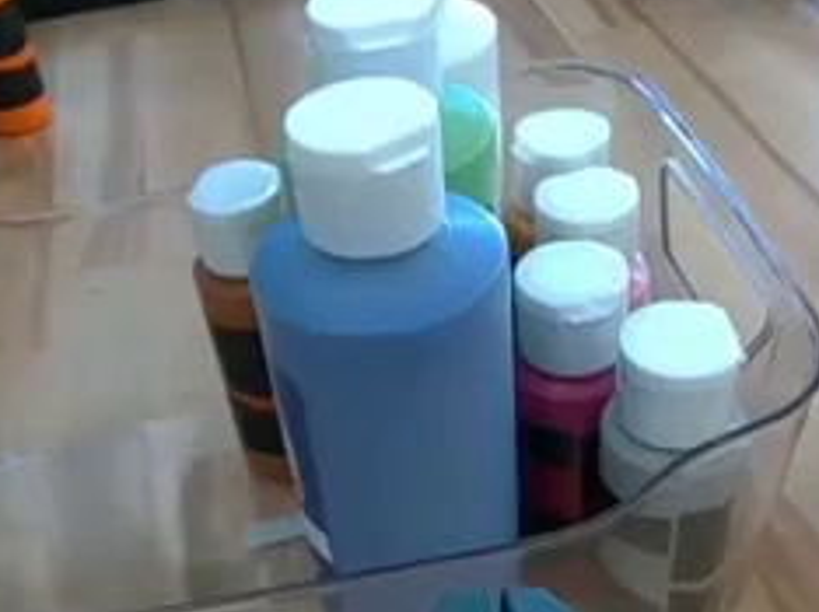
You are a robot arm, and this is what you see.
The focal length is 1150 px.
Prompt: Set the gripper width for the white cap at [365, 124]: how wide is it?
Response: Somewhere near 26 mm.

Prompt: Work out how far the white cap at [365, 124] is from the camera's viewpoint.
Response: Depth: 194 mm.

